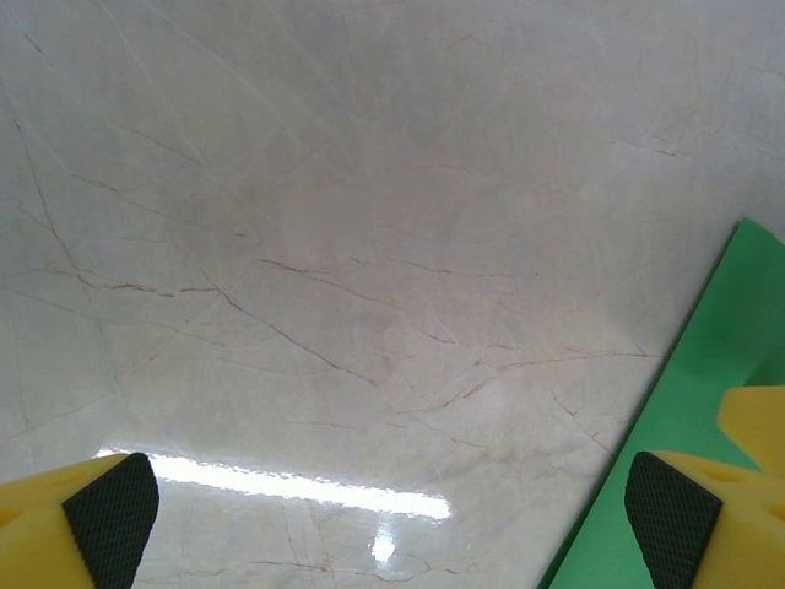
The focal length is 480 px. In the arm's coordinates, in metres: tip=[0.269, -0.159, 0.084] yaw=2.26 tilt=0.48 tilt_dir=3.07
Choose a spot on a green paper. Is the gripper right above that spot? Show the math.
Green paper: at (731, 344)
Spot straight below the gripper: (317, 383)
Gap right in the image ≈ 0.183 m
Gap up in the image ≈ -0.001 m
Image right, in the arm's axes = (cos(yaw), sin(yaw)) = (cos(2.26), sin(2.26)) = (-0.636, 0.772)
Image up, in the arm's axes = (-sin(yaw), cos(yaw)) = (-0.772, -0.636)
Move = gap right × image right + gap up × image up = 0.183 × (-0.636, 0.772) + (-0.001) × (-0.772, -0.636) = (-0.116, 0.142) m
New position = tip + move = (0.269, -0.159) + (-0.116, 0.142) = (0.153, -0.017) m
Length of the move = √((-0.116)² + 0.142²) = 0.183 m
Lined up (within 0.02 m)? 0.183 ≥ 0.02, so no
